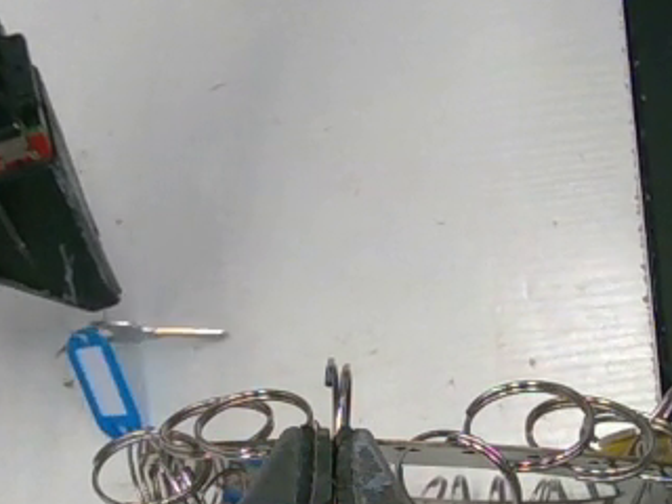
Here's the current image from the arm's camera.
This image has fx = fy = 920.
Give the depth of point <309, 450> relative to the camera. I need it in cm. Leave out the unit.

12.7

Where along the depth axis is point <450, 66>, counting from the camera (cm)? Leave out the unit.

36.7

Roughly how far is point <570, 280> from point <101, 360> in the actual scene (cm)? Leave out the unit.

19.1

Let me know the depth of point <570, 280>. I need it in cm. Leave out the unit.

32.1

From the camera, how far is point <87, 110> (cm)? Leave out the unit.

42.5

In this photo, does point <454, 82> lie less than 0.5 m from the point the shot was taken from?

Yes.

